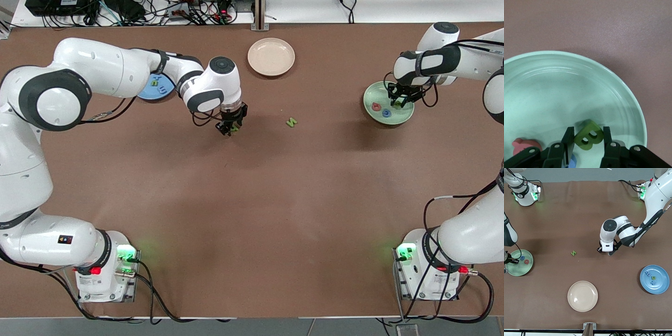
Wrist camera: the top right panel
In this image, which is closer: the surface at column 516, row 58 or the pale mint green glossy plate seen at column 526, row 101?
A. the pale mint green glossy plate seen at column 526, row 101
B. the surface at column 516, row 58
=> B. the surface at column 516, row 58
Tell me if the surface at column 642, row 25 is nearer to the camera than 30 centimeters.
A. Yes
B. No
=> A. Yes
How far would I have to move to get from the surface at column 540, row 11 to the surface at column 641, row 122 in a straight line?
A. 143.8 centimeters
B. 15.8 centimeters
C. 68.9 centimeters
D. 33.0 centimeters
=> B. 15.8 centimeters
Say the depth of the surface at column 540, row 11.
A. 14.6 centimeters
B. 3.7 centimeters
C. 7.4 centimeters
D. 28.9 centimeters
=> A. 14.6 centimeters
